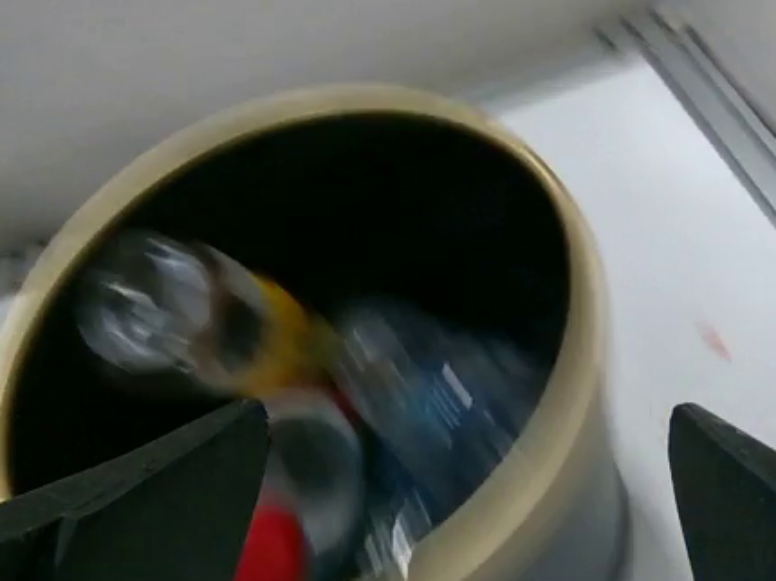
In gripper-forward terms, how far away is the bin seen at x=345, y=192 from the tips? Along where the gripper points, the separation between its tips and the bin is 0.169 m.
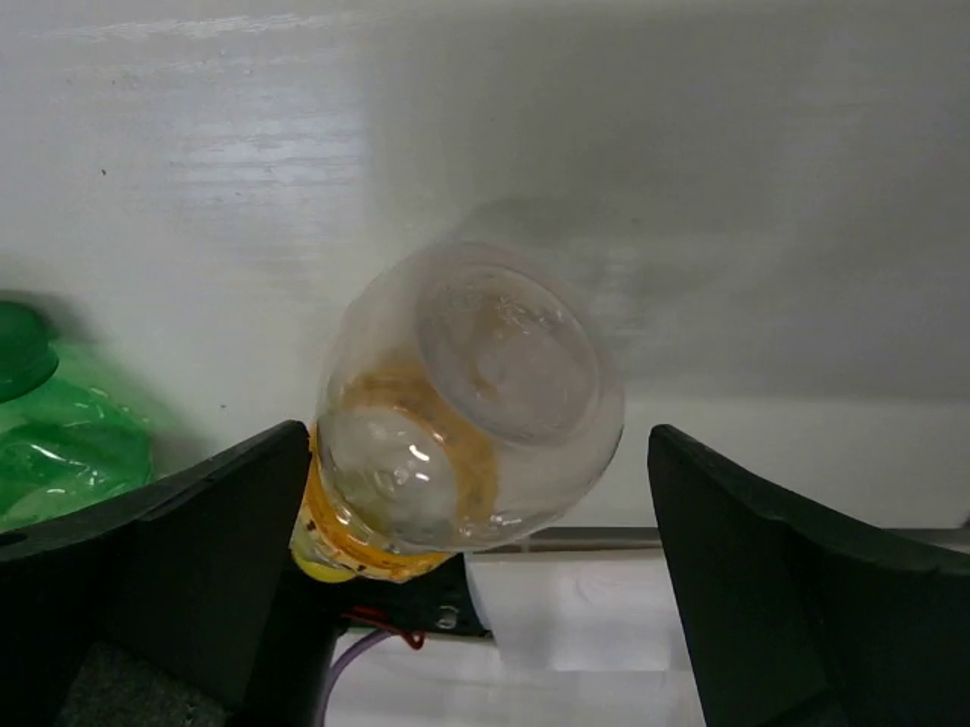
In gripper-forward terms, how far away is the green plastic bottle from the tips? Along where the gripper points, the separation between its tips and the green plastic bottle is 0.019 m.
